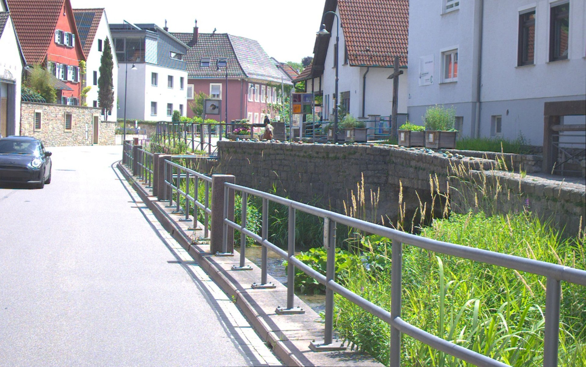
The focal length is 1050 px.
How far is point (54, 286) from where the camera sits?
1163cm

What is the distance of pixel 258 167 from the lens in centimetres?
2488

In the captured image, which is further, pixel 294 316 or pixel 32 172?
pixel 32 172

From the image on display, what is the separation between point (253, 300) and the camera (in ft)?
34.4

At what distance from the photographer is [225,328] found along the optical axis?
929 centimetres

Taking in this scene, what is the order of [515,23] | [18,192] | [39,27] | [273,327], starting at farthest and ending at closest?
1. [39,27]
2. [515,23]
3. [18,192]
4. [273,327]

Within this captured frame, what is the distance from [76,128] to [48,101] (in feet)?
11.8

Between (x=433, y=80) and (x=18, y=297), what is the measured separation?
112 ft

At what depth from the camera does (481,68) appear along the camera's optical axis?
37651mm

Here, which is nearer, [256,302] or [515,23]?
[256,302]

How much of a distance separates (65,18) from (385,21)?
32.9 metres

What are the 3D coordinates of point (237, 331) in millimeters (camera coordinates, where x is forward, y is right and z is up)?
(9075, -463, -1303)

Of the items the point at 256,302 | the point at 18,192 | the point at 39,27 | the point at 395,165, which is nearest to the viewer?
the point at 256,302

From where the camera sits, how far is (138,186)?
33.4 m

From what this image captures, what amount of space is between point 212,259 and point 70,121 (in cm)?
6095

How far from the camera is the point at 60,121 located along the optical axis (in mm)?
71250

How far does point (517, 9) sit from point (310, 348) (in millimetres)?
29103

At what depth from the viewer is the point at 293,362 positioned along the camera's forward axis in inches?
302

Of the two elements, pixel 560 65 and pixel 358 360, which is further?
pixel 560 65

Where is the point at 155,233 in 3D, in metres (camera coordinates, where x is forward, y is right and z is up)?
(18.79, -2.44, -0.96)

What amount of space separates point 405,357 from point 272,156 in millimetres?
17289

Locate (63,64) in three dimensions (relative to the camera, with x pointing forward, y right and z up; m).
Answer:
(72.10, -15.68, 7.87)

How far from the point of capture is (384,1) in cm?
5463
